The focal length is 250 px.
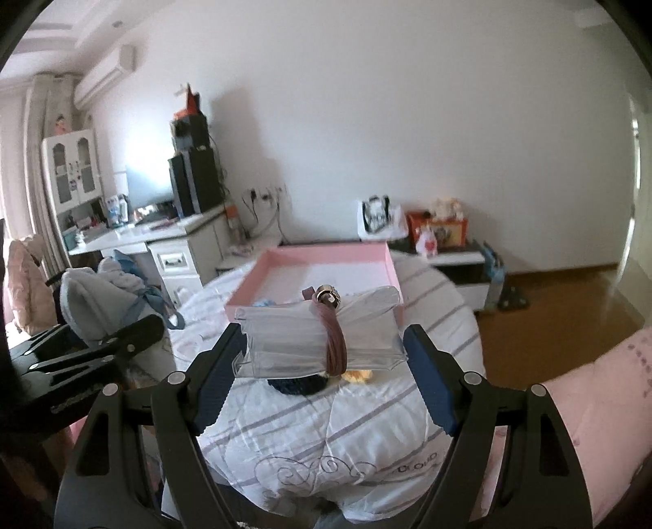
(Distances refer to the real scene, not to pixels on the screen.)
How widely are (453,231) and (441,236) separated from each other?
8.0cm

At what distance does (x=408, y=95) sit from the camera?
1.230 meters

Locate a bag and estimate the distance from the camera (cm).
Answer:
[377,218], 144.6 cm

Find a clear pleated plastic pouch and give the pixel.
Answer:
(294, 338)

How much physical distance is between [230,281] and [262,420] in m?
0.383

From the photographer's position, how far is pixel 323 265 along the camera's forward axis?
601mm

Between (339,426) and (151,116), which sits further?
(151,116)

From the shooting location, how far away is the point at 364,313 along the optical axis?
0.130 m

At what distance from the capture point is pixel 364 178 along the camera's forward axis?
1493mm

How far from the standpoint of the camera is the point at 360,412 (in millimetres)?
247

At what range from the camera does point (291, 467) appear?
0.629 ft

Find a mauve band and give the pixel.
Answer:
(336, 342)

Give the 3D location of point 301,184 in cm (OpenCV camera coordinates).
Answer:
(-13.0, -50.4, 155.8)

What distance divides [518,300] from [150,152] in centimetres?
305.3

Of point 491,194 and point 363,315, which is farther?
point 491,194

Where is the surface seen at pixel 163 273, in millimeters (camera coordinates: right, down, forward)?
(-924, 62, 1259)

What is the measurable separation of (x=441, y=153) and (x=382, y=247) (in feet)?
3.910

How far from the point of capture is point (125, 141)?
5.063 ft

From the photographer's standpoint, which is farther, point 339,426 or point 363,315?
point 339,426

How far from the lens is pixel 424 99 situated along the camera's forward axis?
1.224m

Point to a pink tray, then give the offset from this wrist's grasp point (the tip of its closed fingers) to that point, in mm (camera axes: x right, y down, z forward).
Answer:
(326, 261), offset (10, -41, 472)
